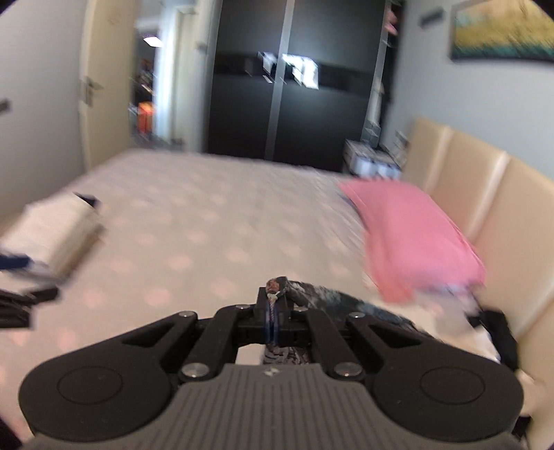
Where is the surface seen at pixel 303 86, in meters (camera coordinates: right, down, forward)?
(0.251, -1.269, 1.989)

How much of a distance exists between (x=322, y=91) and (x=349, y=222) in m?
1.489

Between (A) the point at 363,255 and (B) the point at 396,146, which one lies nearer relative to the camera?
(A) the point at 363,255

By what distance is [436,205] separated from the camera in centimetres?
91.1

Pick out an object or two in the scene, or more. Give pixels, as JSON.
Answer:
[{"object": "floral garment", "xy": [332, 296]}]

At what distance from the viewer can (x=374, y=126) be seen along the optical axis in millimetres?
2072

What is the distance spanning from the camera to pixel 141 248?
2.477ft

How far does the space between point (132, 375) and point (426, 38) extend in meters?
2.212

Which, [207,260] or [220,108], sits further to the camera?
[220,108]

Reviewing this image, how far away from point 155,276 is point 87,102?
184.5 centimetres

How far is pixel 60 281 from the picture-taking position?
1.834 feet

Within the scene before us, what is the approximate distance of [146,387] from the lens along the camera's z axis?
46 millimetres

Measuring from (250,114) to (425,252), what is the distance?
1953 mm

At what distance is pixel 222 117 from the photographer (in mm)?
2213

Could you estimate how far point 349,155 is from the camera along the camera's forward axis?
6.270 feet

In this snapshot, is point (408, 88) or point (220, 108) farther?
point (220, 108)

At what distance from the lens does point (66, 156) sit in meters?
1.520

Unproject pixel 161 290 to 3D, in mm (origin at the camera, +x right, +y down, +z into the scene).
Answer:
(-302, 154, 632)
